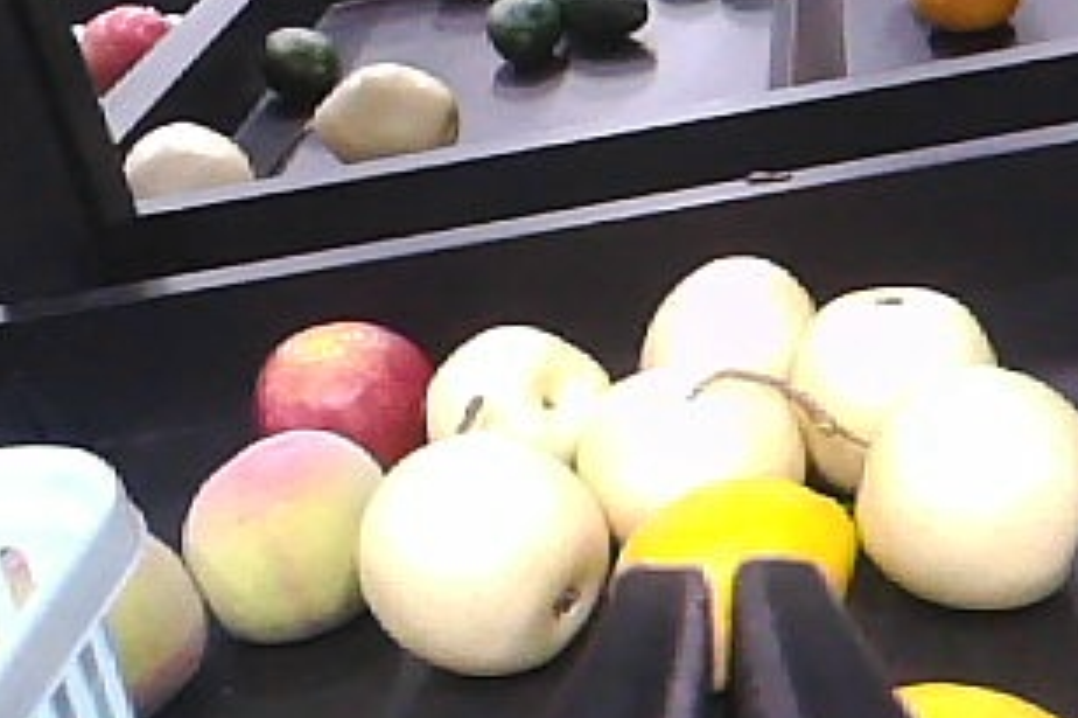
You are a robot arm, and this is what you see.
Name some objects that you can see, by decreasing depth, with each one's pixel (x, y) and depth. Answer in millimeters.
1. dark red apple: [365, 383]; 720 mm
2. pale yellow round fruit: [750, 313]; 696 mm
3. pale yellow round fruit: [859, 355]; 647 mm
4. pale yellow round fruit: [656, 436]; 623 mm
5. pale yellow round fruit: [477, 551]; 578 mm
6. pale yellow round fruit: [712, 530]; 563 mm

